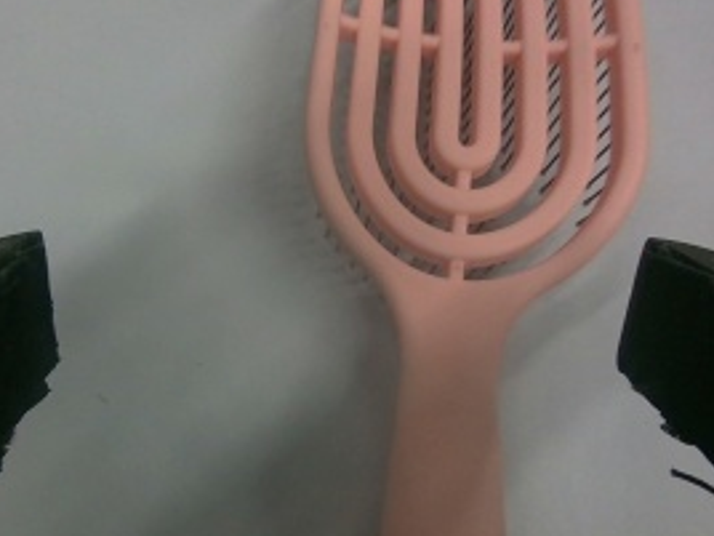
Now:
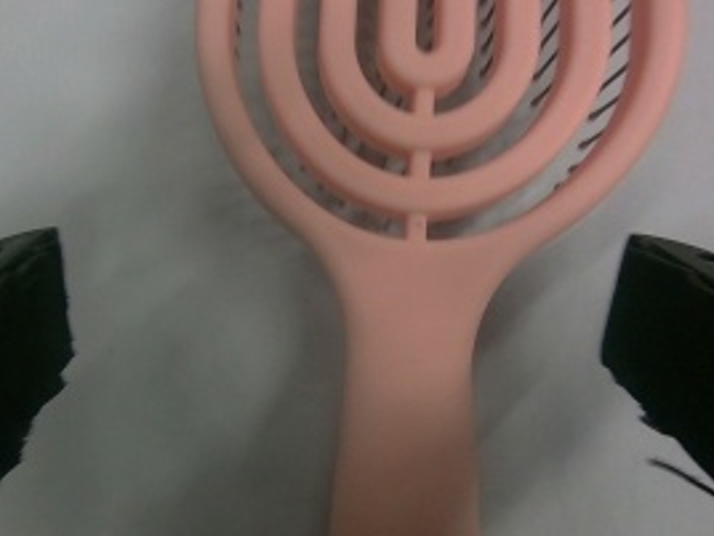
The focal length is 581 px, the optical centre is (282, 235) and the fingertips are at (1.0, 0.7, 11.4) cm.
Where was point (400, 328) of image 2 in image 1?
[444, 344]
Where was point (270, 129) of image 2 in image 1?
[353, 191]
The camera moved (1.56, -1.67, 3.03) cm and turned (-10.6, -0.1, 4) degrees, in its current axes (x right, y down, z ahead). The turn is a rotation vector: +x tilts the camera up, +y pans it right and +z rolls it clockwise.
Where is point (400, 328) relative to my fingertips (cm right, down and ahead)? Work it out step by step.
Match in image 1: (444, 344)
Lens distortion: small
With the camera's turn undone = (444, 344) rotated by (10.6, 0.1, -4) degrees = (446, 224)
Disparity in y = 224 - 328 = -104 px
Pixels from centre = 224 - 235 = -11 px
Depth = (focal length × move down - pixels from centre × move ahead) / disparity = (581 × (-1.67) - (-11) × 3.03) / (-104) = (-970.27 - (-33.33)) / (-104) = -936.94 / (-104) = 9.0 cm
Right of the camera = (x - centre x) × depth / focal length = (400 - 282) × 9.0 / 581 = 1.8 cm
Down from the camera = (y - centre y) × depth / focal length = (328 - 235) × 9.0 / 581 = 1.4 cm
Offset = (right, down, depth) - fingertips = (1.8, 1.4, 9.0) - (1.0, 0.7, 11.4) = (0.8, 0.7, -2.4) cm
Would closing now pinch that exact spot? yes
